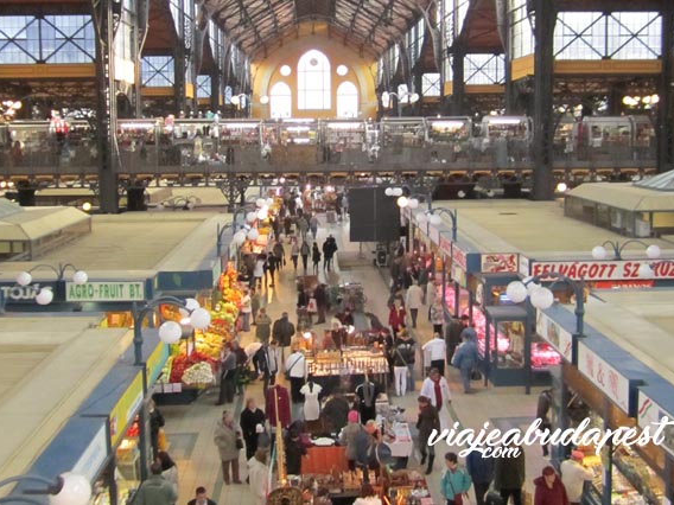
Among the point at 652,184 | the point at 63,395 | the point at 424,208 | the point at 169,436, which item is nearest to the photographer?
the point at 63,395

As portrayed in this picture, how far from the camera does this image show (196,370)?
16372 millimetres

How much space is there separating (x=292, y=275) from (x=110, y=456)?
2195cm

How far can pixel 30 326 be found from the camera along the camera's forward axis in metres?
12.5

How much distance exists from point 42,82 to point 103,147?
12.6 ft

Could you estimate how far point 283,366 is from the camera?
1850cm

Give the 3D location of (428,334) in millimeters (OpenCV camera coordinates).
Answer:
(2063, 1850, 21596)

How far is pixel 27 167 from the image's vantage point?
110ft

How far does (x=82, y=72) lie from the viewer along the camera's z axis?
33.1 metres

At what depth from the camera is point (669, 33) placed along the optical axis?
35296 mm

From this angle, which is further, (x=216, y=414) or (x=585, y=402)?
(x=216, y=414)

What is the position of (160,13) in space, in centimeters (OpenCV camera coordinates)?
(-789, -1070, 4308)

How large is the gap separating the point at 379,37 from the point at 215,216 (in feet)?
167

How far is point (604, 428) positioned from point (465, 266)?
816 cm

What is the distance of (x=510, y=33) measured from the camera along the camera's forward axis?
40.0m

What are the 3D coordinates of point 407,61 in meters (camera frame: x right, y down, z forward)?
(4.77, -12.95, 65.07)

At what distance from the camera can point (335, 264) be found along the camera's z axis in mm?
32531

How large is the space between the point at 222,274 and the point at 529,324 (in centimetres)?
725

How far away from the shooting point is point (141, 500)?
32.9ft

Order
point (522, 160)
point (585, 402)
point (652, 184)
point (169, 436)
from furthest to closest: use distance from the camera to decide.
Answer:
point (522, 160) > point (652, 184) > point (169, 436) > point (585, 402)

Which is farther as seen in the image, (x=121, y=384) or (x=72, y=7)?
(x=72, y=7)

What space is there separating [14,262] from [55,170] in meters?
15.9

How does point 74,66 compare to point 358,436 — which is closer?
point 358,436
